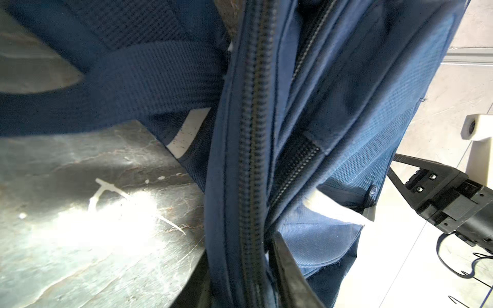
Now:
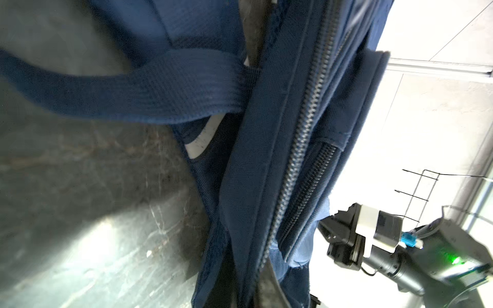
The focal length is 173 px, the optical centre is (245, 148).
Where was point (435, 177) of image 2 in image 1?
out of view
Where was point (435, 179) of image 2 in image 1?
out of view
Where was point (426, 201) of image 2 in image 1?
out of view
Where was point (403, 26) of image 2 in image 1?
out of view
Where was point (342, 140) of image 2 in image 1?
moved
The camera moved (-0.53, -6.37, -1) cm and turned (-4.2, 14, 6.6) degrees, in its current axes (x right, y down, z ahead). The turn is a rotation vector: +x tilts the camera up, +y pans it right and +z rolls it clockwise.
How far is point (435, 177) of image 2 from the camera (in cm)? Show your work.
Match in image 1: out of view, so can't triangulate
Depth by eye ≈ 60.0 cm
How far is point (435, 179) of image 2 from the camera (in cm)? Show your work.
Match in image 1: out of view, so can't triangulate
Depth by eye ≈ 60.1 cm
